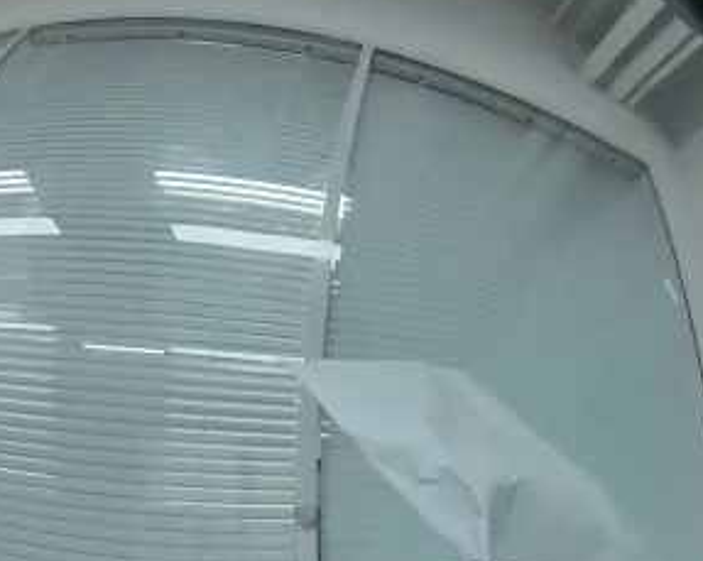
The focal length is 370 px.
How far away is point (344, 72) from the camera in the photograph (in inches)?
42.83

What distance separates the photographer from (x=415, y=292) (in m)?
0.767

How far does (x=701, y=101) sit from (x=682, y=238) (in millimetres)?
932

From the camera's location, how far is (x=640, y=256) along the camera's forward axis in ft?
3.171

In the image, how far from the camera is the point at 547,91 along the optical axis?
50.79 inches

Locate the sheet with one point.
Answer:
(447,456)

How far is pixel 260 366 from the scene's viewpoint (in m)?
0.647

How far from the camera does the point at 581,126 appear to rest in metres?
1.209

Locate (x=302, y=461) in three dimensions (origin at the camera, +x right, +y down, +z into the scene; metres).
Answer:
(-0.093, 0.281, 0.569)

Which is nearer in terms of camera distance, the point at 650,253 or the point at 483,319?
the point at 483,319

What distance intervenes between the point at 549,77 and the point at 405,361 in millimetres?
1384

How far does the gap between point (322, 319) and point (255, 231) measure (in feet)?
0.739

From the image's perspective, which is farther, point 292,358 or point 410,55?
point 410,55

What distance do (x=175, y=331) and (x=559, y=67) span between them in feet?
5.667

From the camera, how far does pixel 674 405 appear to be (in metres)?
0.702

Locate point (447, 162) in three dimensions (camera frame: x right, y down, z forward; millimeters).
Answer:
(232, -316, 980)

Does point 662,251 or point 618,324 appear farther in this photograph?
point 662,251

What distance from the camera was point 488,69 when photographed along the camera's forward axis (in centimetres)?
125.7
